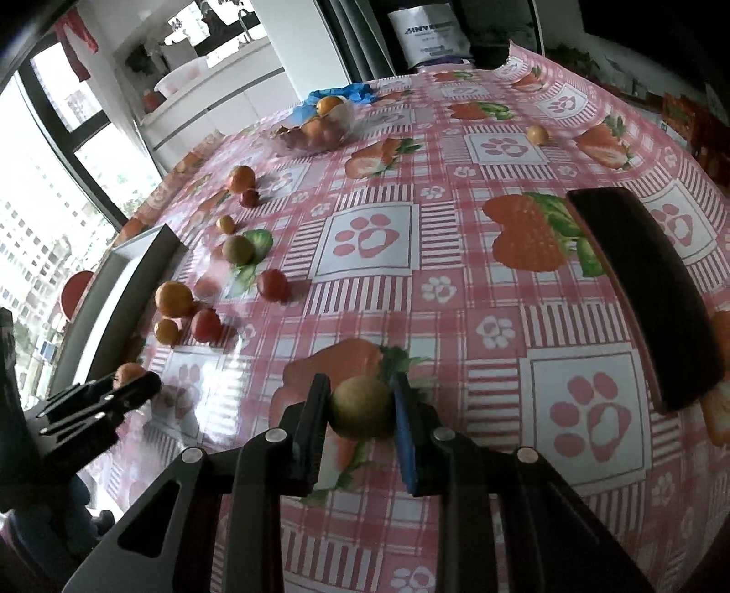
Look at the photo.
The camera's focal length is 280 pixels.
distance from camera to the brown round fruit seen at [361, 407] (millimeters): 98
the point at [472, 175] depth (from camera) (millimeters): 201
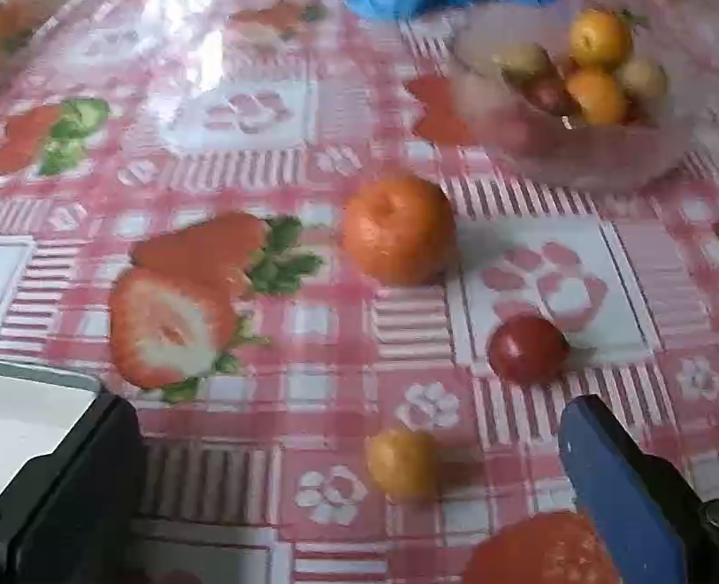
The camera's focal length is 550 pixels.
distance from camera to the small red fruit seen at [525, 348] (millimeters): 162
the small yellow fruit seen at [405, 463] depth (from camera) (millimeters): 140
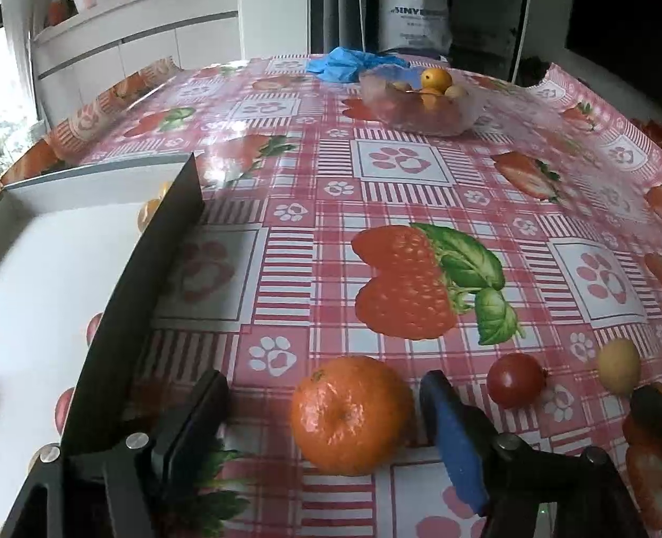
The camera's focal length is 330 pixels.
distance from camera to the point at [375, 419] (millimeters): 86
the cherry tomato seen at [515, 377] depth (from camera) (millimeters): 105
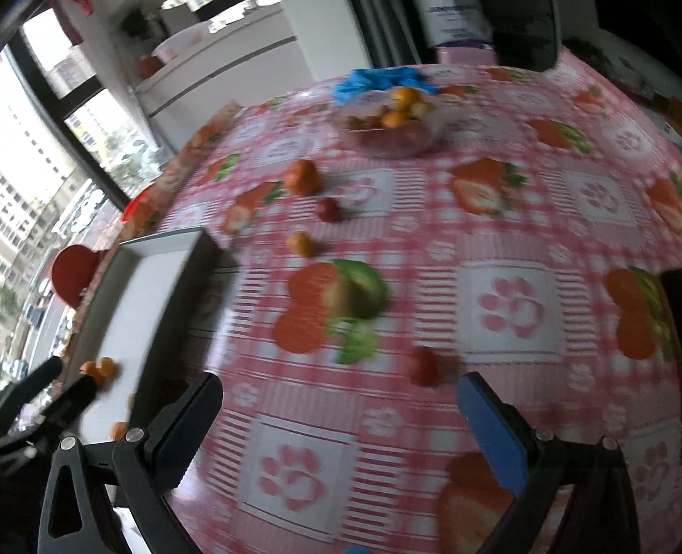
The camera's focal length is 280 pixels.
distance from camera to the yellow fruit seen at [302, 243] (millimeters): 228
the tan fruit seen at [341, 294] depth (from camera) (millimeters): 179
